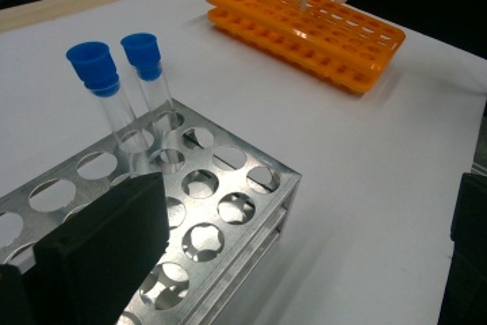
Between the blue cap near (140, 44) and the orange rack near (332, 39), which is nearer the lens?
Closer: the blue cap
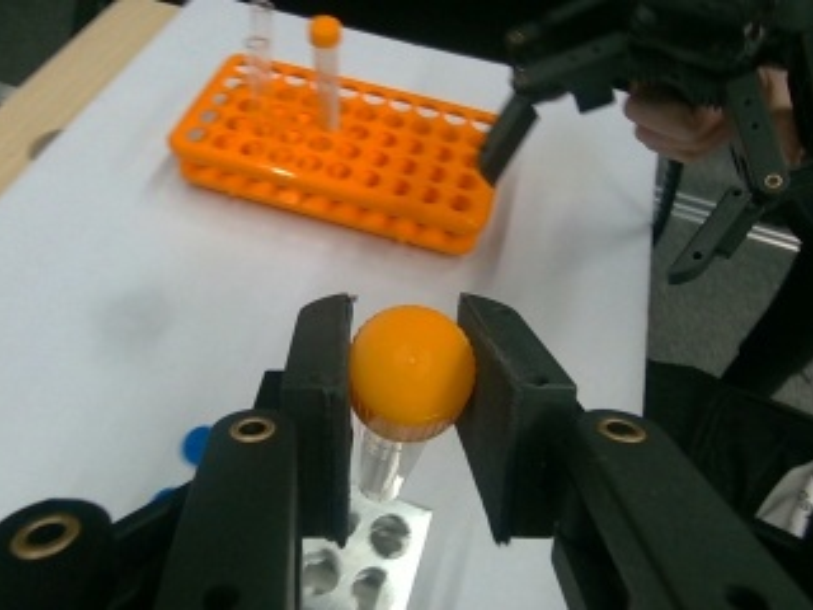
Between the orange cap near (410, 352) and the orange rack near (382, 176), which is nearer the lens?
Closer: the orange cap
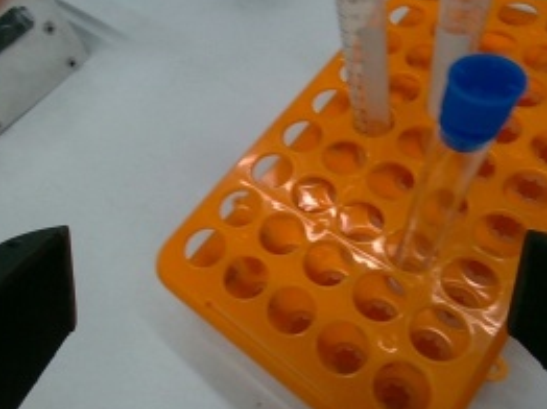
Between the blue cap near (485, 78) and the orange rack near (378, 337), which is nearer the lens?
Closer: the blue cap
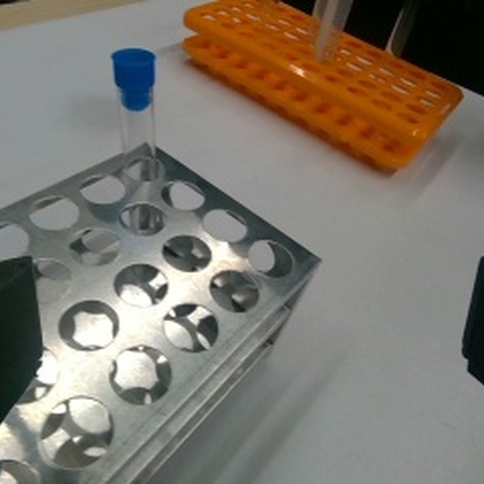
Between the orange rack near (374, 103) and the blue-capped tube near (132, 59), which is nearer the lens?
Closer: the blue-capped tube
